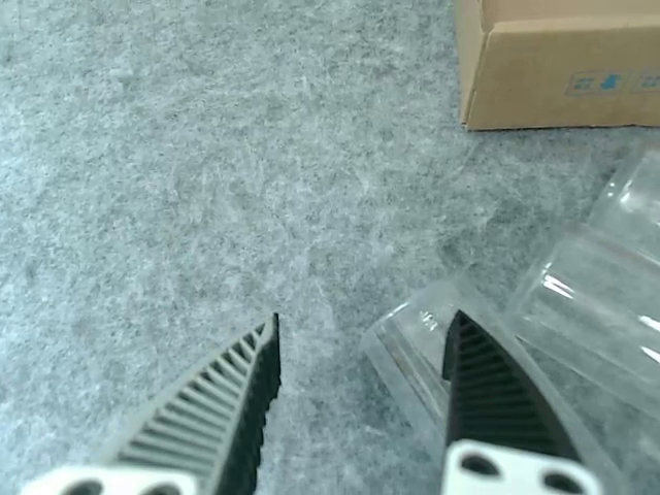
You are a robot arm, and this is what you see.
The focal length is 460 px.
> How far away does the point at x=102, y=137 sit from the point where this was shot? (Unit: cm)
The point at x=102, y=137 sits about 22.4 centimetres away.
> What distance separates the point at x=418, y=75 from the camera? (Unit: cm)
Close to 20.6 centimetres.
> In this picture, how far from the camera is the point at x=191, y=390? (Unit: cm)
Looks like 9.6 centimetres.
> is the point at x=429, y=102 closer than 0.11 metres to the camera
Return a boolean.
False
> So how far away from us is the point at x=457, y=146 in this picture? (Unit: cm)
It's about 19.2 centimetres away.
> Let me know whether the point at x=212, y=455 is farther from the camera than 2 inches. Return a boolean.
True
